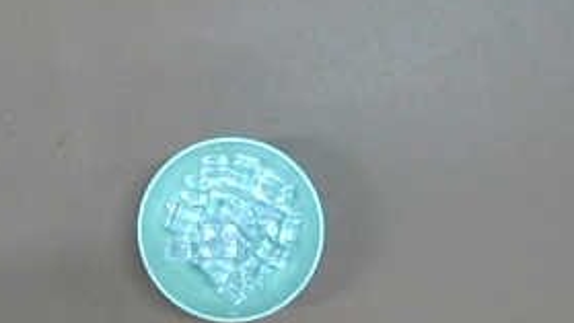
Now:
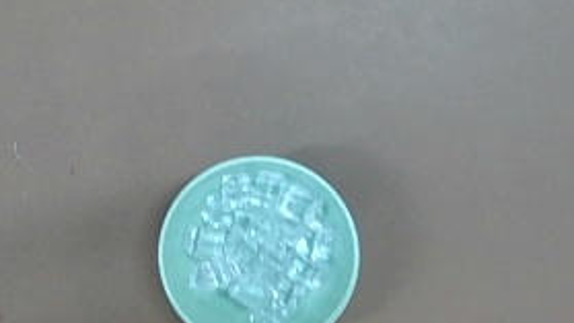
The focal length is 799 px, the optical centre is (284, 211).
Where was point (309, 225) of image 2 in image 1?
[279, 207]
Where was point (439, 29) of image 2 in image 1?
[410, 38]
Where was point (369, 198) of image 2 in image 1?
[336, 188]
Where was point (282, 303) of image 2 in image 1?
[250, 279]
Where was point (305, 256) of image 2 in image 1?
[274, 236]
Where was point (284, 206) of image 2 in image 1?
[258, 188]
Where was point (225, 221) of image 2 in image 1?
[201, 199]
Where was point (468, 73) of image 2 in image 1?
[434, 79]
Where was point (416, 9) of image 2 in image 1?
[391, 18]
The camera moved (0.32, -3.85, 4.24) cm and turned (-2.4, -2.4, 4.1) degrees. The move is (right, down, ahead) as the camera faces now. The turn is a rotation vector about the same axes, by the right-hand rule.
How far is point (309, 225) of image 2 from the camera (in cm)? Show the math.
In image 1: (279, 207)
Lens distortion: small
Without the rotation = (279, 207) rotated by (2.4, 2.4, -4.1) degrees = (311, 173)
Parallax in y = 173 - 225 = -52 px
Pixels from centre = 173 - 211 = -38 px
Depth = (focal length * move down - pixels from centre * move ahead) / parallax = (799 * (-3.85) - (-38) * 4.24) / (-52) = (-3076.15 - (-161.12)) / (-52) = -2915.03 / (-52) = 56.1 cm
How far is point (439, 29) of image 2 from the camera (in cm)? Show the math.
In image 1: (410, 38)
Lens distortion: small
Without the rotation = (410, 38) rotated by (2.4, 2.4, -4.1) degrees = (432, -9)
Parallax in y = -9 - 29 = -38 px
Pixels from centre = -9 - 211 = -220 px
Depth = (focal length * move down - pixels from centre * move ahead) / parallax = (799 * (-3.85) - (-220) * 4.24) / (-38) = (-3076.15 - (-932.8)) / (-38) = -2143.35 / (-38) = 56.4 cm
